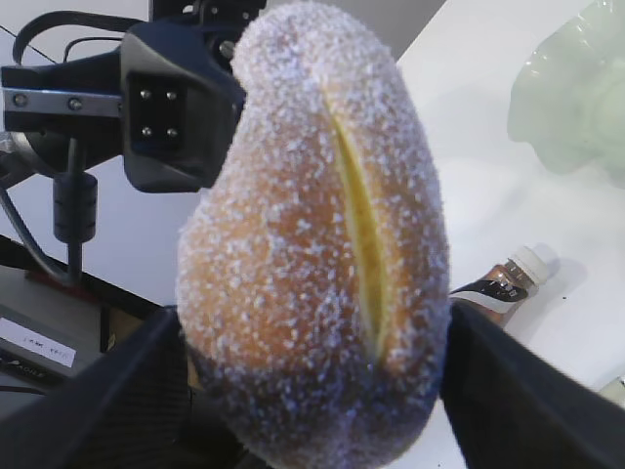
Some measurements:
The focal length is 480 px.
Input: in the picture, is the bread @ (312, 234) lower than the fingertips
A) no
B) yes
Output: A) no
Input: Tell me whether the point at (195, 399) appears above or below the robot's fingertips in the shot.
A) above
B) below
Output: B) below
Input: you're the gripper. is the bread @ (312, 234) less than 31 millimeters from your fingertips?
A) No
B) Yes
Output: A) No
